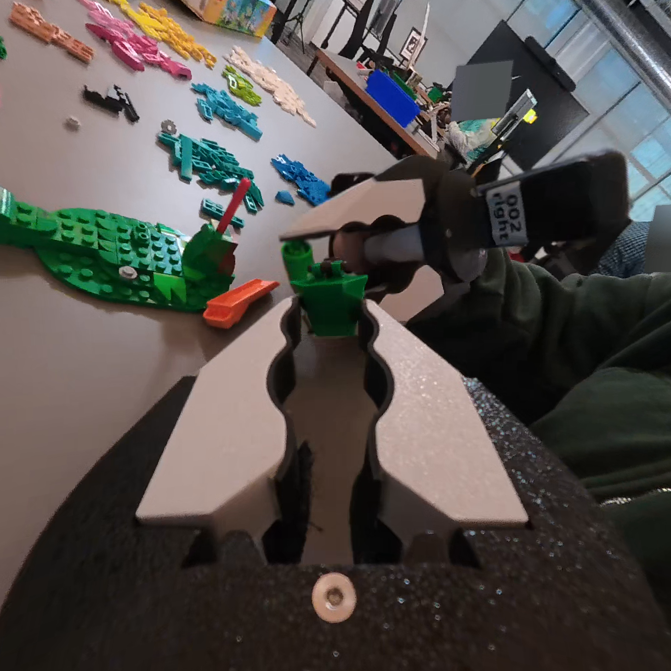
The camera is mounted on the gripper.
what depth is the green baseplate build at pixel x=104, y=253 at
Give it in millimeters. Estimated at 177 mm.
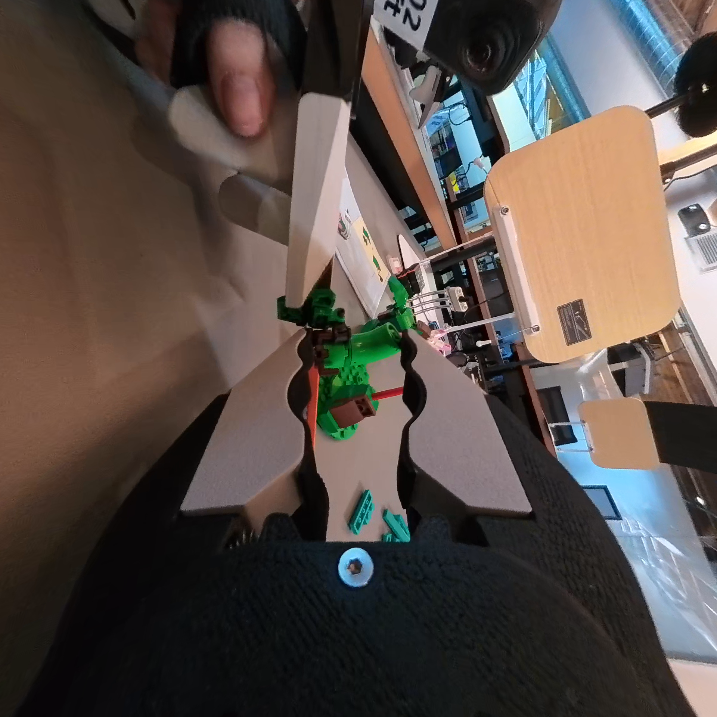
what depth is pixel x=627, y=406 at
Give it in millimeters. Estimated at 1308 mm.
